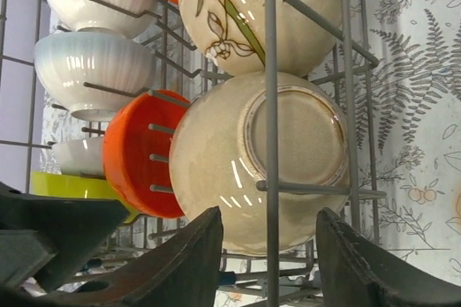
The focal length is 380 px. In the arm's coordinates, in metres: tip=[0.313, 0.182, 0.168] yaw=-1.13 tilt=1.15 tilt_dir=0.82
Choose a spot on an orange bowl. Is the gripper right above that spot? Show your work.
Orange bowl: at (135, 173)
Where the gripper would land: (414, 219)
Gap right in the image: about -0.166 m
Gap up in the image: about 0.035 m
Image right, in the arm's axes = (cos(yaw), sin(yaw)) = (cos(-1.13), sin(-1.13)) = (0.427, -0.904)
Image up, in the arm's axes = (-sin(yaw), cos(yaw)) = (0.904, 0.427)
Move = gap right * image right + gap up * image up = -0.166 * (0.427, -0.904) + 0.035 * (0.904, 0.427) = (-0.039, 0.165) m
New position = tip + move = (0.313, 0.182) + (-0.039, 0.165) = (0.274, 0.347) m
Length of the move = sqrt((-0.039)^2 + 0.165^2) = 0.170 m
Lined up (within 0.02 m)? 0.170 >= 0.02, so no
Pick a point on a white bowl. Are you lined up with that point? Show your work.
White bowl: at (96, 58)
Where the gripper would land: (414, 219)
Gap right in the image: about -0.239 m
Gap up in the image: about 0.148 m
Image right, in the arm's axes = (cos(yaw), sin(yaw)) = (cos(-1.13), sin(-1.13)) = (0.427, -0.904)
Image up, in the arm's axes = (-sin(yaw), cos(yaw)) = (0.904, 0.427)
Move = gap right * image right + gap up * image up = -0.239 * (0.427, -0.904) + 0.148 * (0.904, 0.427) = (0.032, 0.279) m
New position = tip + move = (0.313, 0.182) + (0.032, 0.279) = (0.345, 0.461) m
Length of the move = sqrt(0.032^2 + 0.279^2) = 0.281 m
Lined up (within 0.02 m)? 0.281 >= 0.02, so no
